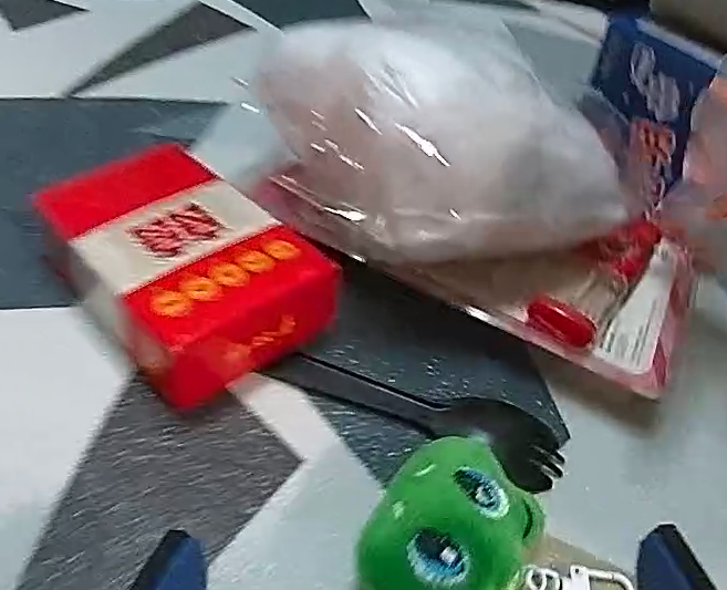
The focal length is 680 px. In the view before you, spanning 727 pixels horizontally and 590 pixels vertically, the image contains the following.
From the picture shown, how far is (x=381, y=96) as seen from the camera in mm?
181

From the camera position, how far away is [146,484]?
0.158m

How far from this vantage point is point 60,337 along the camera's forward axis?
18.8cm

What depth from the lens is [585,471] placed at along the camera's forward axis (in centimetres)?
18.3

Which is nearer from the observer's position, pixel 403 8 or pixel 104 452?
pixel 104 452

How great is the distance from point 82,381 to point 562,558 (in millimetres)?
138

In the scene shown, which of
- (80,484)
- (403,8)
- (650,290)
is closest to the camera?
(80,484)

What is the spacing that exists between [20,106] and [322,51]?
0.175m

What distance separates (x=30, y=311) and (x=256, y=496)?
9.5cm

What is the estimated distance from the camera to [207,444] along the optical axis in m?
0.170

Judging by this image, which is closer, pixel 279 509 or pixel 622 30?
pixel 279 509

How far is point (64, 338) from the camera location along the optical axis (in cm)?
18.8

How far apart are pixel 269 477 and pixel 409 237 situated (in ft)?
0.243

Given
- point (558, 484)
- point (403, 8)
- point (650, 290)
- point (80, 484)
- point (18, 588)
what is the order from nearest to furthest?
point (18, 588) < point (80, 484) < point (558, 484) < point (650, 290) < point (403, 8)

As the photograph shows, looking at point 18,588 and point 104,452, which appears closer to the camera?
point 18,588

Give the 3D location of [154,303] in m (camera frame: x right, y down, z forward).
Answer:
(-0.053, 0.002, 0.168)

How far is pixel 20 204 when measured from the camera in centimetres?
23.0

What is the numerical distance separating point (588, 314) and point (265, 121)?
0.558ft

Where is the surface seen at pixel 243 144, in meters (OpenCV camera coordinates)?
(-0.051, -0.064, 0.280)

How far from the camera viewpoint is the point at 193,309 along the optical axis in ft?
0.555

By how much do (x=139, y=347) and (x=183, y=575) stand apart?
87mm

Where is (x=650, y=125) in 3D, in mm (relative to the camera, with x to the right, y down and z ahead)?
(118, -73, 262)

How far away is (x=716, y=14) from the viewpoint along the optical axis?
0.772 ft
